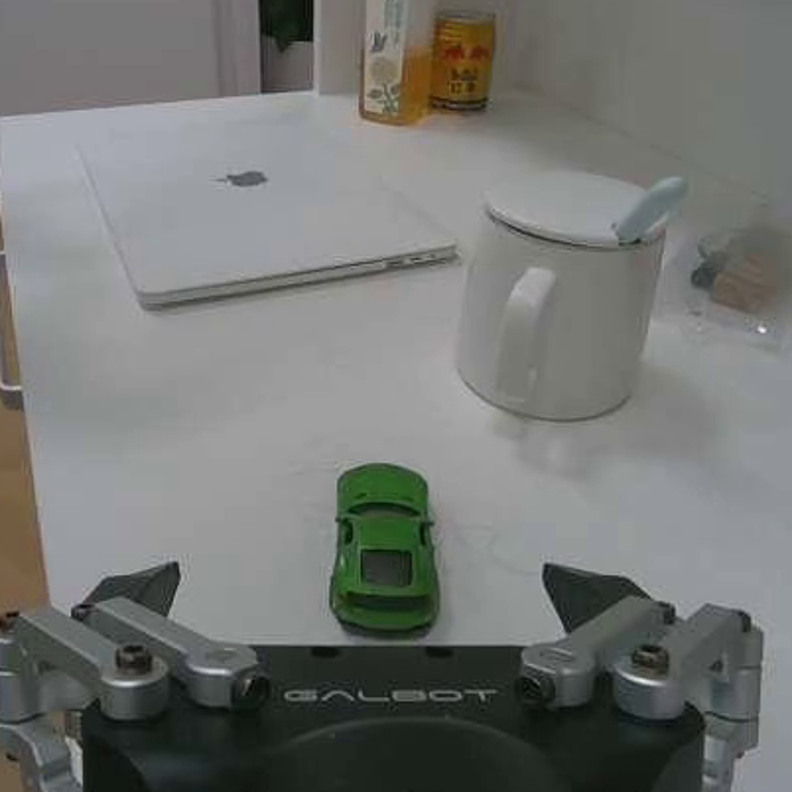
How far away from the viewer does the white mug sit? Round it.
33 centimetres
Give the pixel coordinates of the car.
(x=385, y=546)
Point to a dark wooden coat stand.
not in the image
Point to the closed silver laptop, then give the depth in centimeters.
(x=266, y=219), 52 centimetres
